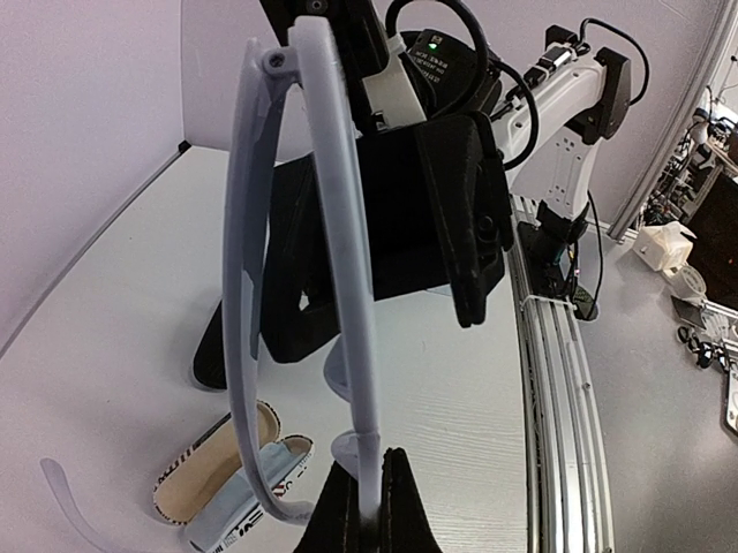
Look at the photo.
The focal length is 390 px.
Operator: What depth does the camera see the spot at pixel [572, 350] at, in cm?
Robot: 54.0 centimetres, roughly.
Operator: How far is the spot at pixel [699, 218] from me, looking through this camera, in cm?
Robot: The depth is 141.5 centimetres.
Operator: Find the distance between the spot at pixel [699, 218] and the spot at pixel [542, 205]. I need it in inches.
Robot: I get 62.4 inches.
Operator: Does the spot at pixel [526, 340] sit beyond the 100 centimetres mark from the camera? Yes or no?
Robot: No
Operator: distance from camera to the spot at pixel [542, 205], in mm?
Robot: Depth: 619 millimetres.
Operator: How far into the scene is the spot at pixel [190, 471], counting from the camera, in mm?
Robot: Roughly 323 millimetres.
